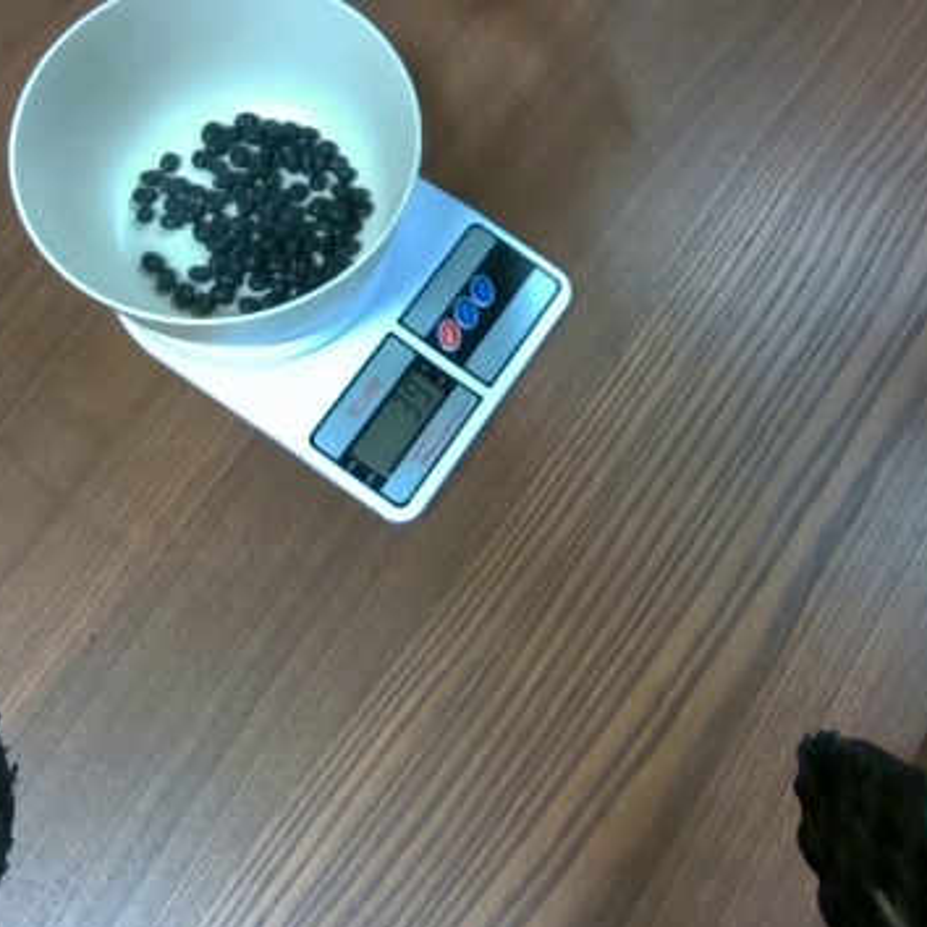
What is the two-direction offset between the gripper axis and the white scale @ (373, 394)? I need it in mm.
24 mm to the left, 71 mm down.
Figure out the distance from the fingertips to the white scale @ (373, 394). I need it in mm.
316 mm.
